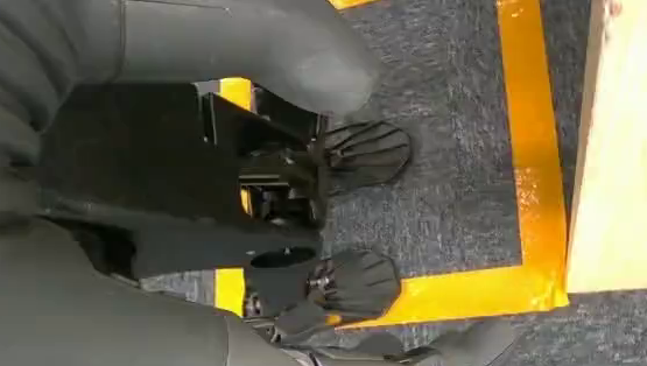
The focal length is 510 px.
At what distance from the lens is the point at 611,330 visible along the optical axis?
60.4cm

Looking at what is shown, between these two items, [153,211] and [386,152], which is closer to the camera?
[153,211]

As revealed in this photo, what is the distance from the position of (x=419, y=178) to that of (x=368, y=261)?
0.505 ft

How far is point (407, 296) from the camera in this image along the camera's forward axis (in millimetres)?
721

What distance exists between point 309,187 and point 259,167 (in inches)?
1.67

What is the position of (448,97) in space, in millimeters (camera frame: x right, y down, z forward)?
(201, -138, 800)

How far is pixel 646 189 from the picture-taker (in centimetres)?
20.9

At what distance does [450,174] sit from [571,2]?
1.111 ft

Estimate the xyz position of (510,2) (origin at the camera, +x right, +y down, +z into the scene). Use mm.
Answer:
(307, -296, 810)

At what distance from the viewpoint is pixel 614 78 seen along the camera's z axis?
0.122 metres

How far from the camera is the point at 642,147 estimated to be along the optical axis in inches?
6.48

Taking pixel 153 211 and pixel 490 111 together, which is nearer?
pixel 153 211

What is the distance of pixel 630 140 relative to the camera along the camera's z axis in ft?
0.522

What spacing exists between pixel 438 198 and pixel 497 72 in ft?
0.736

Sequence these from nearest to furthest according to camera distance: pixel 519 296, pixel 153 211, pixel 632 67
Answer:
pixel 632 67
pixel 153 211
pixel 519 296

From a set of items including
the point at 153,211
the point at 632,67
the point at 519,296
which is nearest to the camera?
the point at 632,67

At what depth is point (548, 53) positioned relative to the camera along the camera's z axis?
763 mm

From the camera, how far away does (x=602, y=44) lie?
0.362 ft

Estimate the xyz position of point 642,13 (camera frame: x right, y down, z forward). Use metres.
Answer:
(0.066, -0.035, 0.098)

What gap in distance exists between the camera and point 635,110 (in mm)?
137

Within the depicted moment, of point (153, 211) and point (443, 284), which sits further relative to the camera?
point (443, 284)

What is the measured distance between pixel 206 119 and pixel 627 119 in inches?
9.41

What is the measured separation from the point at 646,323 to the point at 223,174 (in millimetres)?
578
